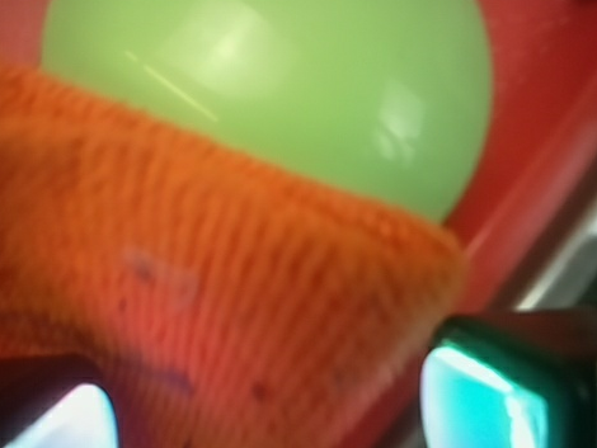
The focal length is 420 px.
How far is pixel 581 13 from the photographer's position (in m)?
0.12

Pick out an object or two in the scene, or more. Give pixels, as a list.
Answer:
- green dome [269,59]

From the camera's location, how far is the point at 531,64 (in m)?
0.12

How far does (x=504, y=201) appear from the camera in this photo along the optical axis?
98mm

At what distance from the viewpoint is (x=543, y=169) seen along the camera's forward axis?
98 millimetres

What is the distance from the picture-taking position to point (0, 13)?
0.10 m

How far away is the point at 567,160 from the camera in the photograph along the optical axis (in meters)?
0.10

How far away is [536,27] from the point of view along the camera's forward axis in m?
0.12
